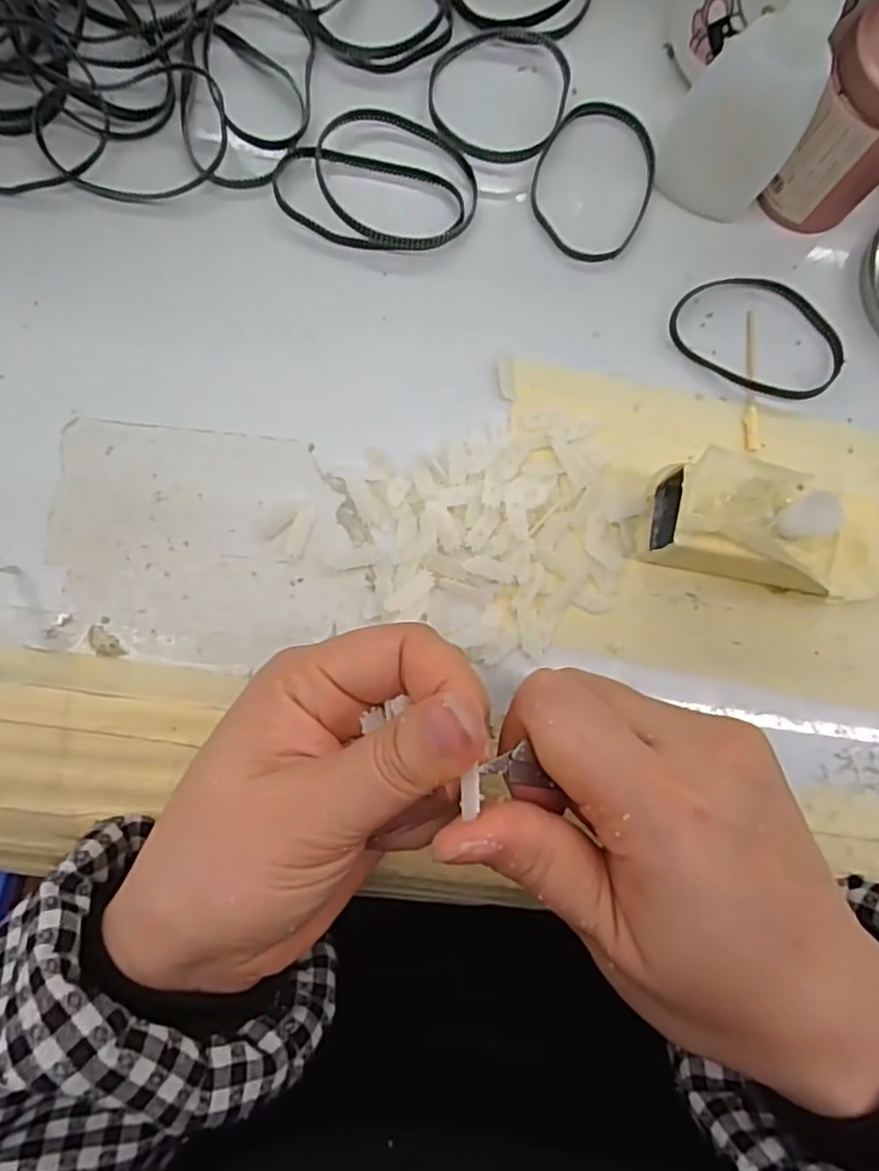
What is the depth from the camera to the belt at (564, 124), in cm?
27.4
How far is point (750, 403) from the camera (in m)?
0.269
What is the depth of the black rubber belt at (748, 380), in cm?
27.3
